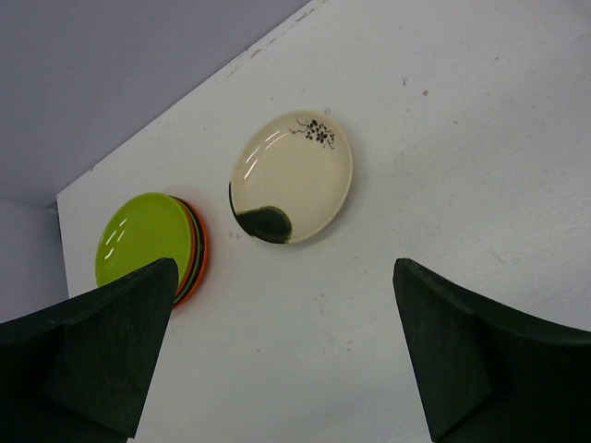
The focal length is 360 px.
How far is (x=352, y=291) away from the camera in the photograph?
14.08 inches

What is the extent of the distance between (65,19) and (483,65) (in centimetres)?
43.7

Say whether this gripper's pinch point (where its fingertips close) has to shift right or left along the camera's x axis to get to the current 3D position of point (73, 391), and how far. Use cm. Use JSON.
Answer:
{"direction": "left", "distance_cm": 4.6}

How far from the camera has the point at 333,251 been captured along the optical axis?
0.375 meters

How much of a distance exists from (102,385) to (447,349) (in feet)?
0.303

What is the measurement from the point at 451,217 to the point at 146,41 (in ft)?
1.322

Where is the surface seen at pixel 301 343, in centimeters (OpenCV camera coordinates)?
(0.3, 12.0, 36.9)

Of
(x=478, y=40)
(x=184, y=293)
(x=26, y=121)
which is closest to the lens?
(x=478, y=40)

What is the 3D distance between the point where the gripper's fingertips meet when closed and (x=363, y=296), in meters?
0.221

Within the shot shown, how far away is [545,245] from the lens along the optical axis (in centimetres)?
29.6

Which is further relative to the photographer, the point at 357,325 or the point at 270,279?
the point at 270,279

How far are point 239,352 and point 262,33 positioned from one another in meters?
0.402

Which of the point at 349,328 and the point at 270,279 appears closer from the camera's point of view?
the point at 349,328

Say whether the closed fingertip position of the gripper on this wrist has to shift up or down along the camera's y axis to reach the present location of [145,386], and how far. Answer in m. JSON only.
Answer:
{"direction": "down", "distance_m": 0.037}

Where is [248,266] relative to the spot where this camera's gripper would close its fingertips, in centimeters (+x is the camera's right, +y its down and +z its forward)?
(-5.1, 2.9, 26.5)

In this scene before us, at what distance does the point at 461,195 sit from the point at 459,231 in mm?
34

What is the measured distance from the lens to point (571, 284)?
28.4cm

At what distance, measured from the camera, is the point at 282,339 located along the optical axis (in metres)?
0.379

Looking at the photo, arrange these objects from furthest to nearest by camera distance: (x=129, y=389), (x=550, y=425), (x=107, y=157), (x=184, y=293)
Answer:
1. (x=107, y=157)
2. (x=184, y=293)
3. (x=129, y=389)
4. (x=550, y=425)

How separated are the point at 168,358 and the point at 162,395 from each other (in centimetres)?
4.3

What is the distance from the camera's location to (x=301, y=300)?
1.243ft

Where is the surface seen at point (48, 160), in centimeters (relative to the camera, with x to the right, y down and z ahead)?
(-37.6, -10.0, 53.7)

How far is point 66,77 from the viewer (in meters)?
0.437

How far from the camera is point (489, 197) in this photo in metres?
0.322

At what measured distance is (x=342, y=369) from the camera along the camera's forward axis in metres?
0.346

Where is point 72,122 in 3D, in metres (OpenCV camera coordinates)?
(-0.313, -0.144, 0.495)
